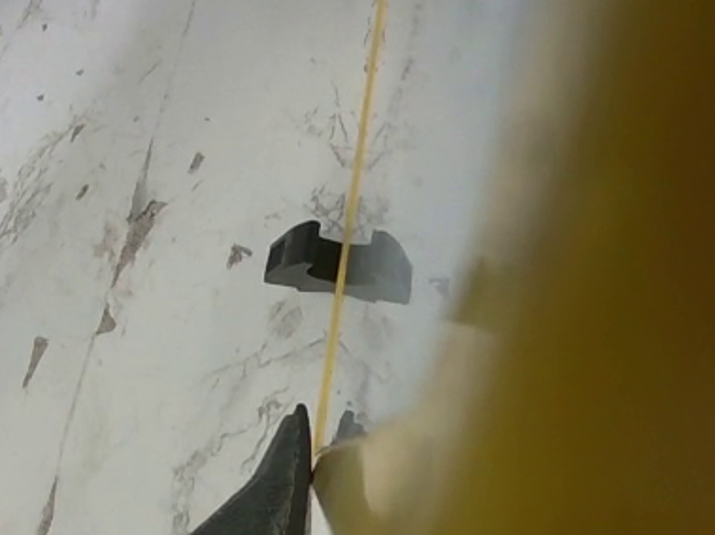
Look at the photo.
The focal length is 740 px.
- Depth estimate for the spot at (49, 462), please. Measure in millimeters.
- Roughly 271 millimetres.
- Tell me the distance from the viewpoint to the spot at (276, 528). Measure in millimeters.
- Roughly 77 millimetres.
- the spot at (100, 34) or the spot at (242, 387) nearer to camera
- The spot at (242, 387).
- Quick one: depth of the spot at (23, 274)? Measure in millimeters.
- Roughly 303 millimetres.
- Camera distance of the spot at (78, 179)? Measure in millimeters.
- Roughly 305 millimetres.
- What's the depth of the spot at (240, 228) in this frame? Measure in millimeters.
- Roughly 265 millimetres.
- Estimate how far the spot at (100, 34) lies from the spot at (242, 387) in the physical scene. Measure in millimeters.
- Roughly 177 millimetres.
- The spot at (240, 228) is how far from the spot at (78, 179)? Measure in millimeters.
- Roughly 87 millimetres.
